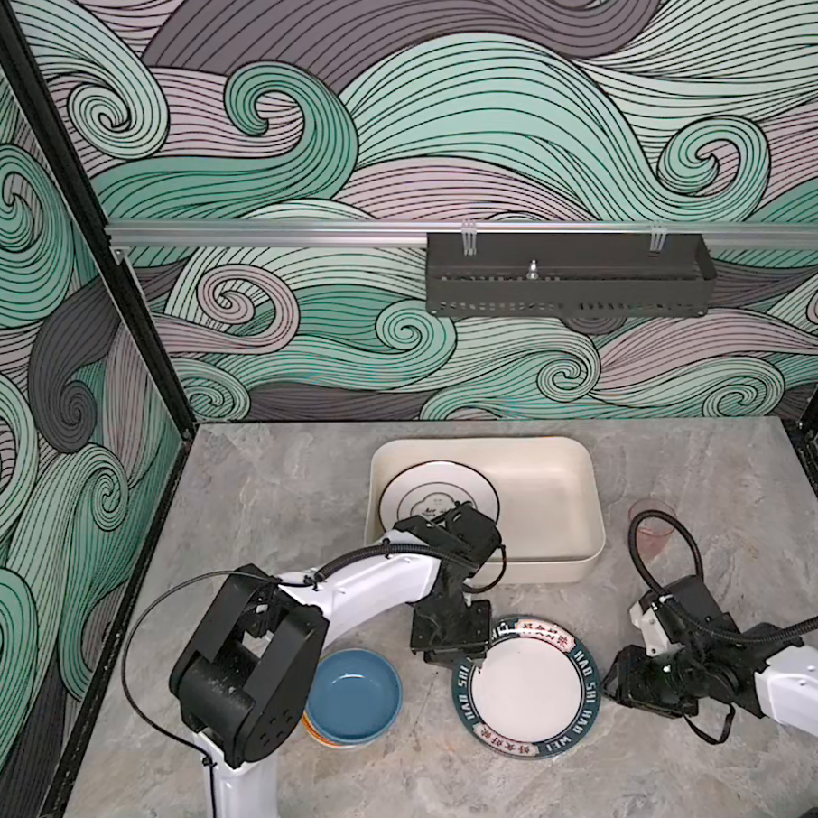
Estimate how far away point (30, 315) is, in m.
0.85
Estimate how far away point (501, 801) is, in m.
0.82
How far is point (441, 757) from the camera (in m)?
0.85
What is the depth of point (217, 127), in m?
0.88
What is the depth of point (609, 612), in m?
0.99
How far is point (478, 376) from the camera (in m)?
1.22
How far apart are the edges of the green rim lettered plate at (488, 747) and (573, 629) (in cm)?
20.1
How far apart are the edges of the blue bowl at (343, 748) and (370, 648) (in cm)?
12.0
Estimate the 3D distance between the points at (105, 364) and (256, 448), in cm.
28.6
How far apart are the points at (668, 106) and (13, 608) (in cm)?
105.6
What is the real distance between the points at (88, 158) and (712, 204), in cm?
89.2
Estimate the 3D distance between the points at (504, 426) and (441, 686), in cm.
53.1
